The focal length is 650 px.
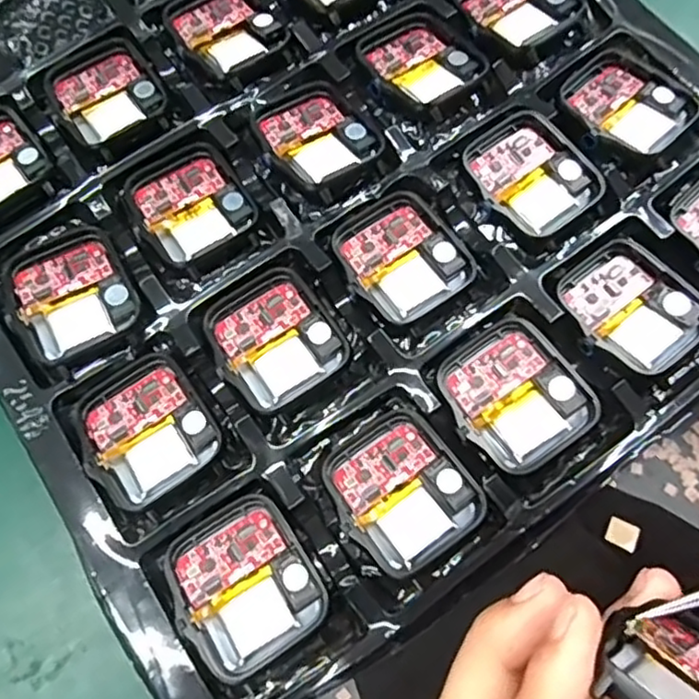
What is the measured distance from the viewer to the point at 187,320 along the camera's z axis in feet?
0.68

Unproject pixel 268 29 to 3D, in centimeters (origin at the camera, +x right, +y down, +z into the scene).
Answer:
(-3.1, -12.0, 23.6)

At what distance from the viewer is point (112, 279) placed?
0.688 feet

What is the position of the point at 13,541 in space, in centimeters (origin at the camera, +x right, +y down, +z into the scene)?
(-11.0, 6.3, 21.1)

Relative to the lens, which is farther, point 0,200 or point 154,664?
point 0,200

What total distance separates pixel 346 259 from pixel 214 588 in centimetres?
10.9

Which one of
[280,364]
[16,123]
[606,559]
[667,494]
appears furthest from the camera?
[667,494]

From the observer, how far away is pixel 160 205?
0.22 m

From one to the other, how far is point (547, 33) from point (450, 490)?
0.558ft

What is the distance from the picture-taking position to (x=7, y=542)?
8.30 inches

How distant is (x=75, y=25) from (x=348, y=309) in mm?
158

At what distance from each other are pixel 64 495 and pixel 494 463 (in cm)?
12.8

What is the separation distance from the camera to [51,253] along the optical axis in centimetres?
21.3

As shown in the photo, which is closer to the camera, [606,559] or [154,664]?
[154,664]

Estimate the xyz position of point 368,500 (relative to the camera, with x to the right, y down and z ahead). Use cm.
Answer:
(0.5, 4.4, 19.4)

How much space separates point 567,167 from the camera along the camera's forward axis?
0.22 meters

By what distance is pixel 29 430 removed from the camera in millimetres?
197

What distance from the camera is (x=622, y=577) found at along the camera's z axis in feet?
1.10

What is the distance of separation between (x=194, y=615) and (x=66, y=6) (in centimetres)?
23.1

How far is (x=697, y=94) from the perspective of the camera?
228mm

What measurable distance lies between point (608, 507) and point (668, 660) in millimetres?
233

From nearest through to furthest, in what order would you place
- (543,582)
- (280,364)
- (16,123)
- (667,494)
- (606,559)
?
1. (543,582)
2. (280,364)
3. (16,123)
4. (606,559)
5. (667,494)

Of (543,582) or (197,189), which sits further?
(197,189)
